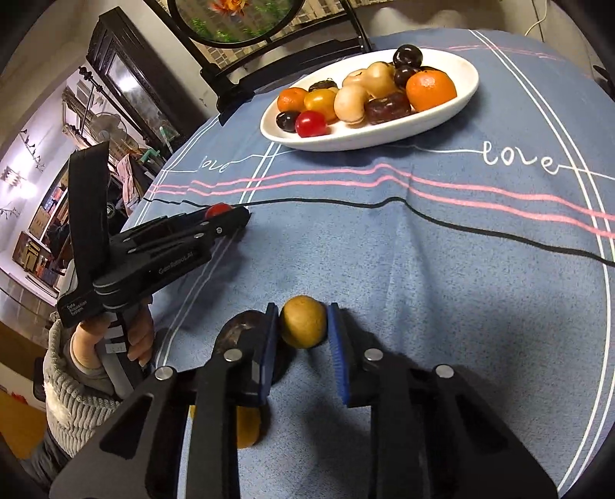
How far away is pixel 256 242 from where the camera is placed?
190 millimetres

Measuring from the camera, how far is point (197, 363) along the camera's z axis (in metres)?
0.150

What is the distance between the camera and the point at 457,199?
12.3cm

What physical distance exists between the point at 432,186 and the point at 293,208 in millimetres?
107

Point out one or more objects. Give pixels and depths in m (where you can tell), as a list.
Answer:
- yellow fruit (246, 426): 0.096 m
- dark purple fruit (242, 330)
- small yellow-brown fruit (303, 326): 0.112 m

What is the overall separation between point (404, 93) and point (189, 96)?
5.491 ft

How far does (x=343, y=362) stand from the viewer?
0.243 ft

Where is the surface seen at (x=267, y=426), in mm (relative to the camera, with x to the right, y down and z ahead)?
(-21, 100, 106)

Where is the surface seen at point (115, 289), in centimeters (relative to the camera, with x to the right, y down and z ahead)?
(-10.7, 2.2, 10.1)

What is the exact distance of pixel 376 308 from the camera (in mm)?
117

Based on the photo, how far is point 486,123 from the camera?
132 mm

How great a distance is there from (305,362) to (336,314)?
0.037 metres

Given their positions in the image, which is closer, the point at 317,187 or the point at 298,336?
the point at 298,336

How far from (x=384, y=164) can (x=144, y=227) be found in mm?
214

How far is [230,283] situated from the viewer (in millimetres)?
180

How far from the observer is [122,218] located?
2898 millimetres

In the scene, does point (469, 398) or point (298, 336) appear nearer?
point (469, 398)

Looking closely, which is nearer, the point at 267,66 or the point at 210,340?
the point at 210,340
